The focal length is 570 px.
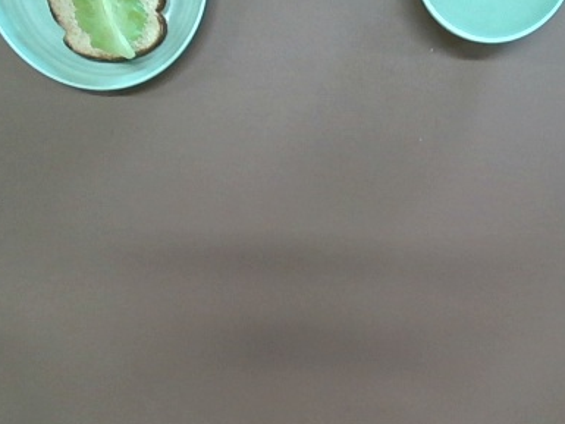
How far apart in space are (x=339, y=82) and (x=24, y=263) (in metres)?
0.359

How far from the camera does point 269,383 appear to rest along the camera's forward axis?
58.1 centimetres

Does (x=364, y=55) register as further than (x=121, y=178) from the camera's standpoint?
No

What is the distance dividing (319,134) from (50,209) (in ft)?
0.894

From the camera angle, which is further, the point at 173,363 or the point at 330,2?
the point at 173,363

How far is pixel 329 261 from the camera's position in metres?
0.559

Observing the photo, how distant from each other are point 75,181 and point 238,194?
0.158 metres

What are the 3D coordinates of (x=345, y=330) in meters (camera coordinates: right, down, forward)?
(0.064, 0.120, 0.566)

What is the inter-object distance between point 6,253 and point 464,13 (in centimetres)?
49.4

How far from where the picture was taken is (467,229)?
1.779ft

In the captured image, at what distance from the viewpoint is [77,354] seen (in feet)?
1.958

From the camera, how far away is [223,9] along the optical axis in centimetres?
54.0

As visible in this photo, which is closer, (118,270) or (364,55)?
(364,55)

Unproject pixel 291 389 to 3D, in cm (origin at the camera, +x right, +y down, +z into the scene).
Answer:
(0.9, 18.4, 58.0)

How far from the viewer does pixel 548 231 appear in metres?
0.535

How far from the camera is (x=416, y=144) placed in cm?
53.7

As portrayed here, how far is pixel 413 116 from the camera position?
1.754ft

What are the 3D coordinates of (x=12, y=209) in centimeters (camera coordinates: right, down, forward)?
(-26.3, -0.2, 58.3)

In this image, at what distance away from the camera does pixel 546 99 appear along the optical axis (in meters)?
0.521

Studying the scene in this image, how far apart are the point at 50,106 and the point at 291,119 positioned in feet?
0.748

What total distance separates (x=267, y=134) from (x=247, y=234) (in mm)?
98
